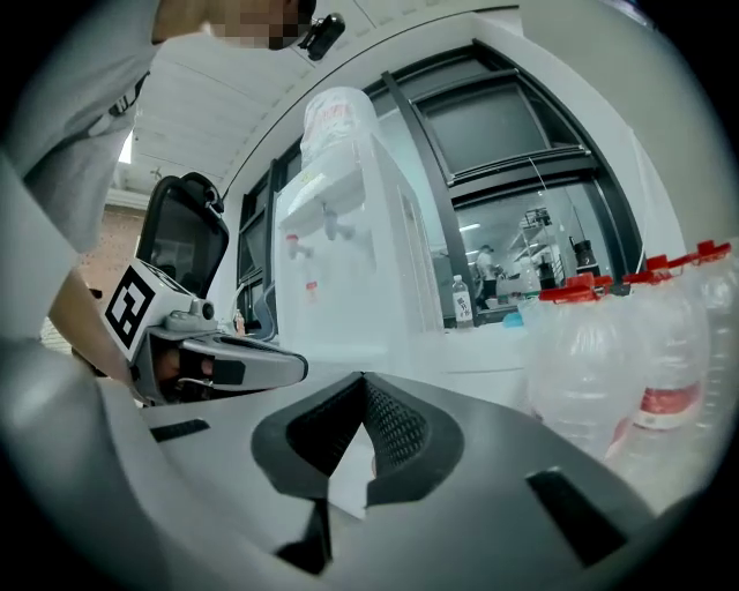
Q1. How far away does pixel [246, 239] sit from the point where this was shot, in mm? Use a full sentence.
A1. As far as I can tell, pixel [246, 239] is 2206 millimetres from the camera.

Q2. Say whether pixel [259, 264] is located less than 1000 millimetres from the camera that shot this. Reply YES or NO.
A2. NO.

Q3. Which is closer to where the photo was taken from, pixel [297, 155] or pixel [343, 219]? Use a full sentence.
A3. Comparing how far pixel [297, 155] and pixel [343, 219] are from the camera, the nearer is pixel [343, 219].

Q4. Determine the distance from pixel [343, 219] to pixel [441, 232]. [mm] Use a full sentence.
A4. Taking depth into account, pixel [343, 219] and pixel [441, 232] are 637 millimetres apart.

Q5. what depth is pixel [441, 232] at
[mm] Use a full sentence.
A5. As far as I can tell, pixel [441, 232] is 781 millimetres from the camera.

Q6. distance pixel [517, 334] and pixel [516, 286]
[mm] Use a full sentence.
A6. Between pixel [517, 334] and pixel [516, 286], the distance is 380 millimetres.

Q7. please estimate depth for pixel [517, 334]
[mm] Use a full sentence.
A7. In camera coordinates, pixel [517, 334] has a depth of 454 millimetres.

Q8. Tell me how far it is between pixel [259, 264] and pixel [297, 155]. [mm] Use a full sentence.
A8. Pixel [259, 264] and pixel [297, 155] sit about 1472 millimetres from each other.

